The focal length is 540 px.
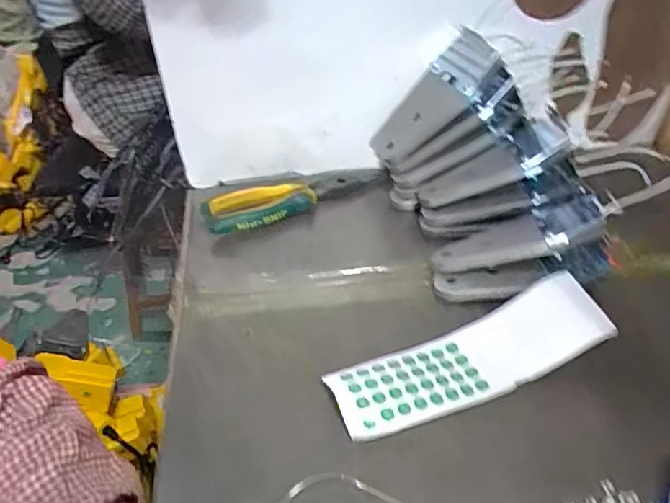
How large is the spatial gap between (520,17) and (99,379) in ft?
2.159

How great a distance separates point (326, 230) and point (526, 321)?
8.71 inches

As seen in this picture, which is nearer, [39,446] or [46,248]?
[39,446]

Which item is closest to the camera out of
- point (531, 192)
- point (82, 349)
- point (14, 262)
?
point (531, 192)

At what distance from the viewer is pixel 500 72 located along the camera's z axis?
503mm

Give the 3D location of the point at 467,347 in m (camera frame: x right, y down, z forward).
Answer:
(0.103, 0.075, 0.423)

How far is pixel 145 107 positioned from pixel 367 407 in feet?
2.762

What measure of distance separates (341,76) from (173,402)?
320mm

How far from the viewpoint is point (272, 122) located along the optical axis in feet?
1.771

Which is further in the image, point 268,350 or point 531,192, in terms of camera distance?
point 531,192

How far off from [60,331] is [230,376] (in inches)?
20.85

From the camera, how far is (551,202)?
48.8 cm

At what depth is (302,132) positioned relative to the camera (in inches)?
22.04

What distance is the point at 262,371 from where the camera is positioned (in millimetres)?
417

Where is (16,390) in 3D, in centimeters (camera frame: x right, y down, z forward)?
(-18.5, 8.1, 30.9)

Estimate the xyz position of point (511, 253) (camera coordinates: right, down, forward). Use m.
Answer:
(0.145, 0.002, 0.444)

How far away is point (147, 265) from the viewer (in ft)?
5.523

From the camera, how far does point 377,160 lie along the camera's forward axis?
0.614 meters

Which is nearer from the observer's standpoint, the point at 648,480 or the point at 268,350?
the point at 648,480

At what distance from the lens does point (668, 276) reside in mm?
473

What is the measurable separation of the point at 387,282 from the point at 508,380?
0.135 metres

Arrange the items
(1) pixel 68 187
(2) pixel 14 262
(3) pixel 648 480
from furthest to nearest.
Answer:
1. (2) pixel 14 262
2. (1) pixel 68 187
3. (3) pixel 648 480

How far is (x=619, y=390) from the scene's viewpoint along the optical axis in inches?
15.57
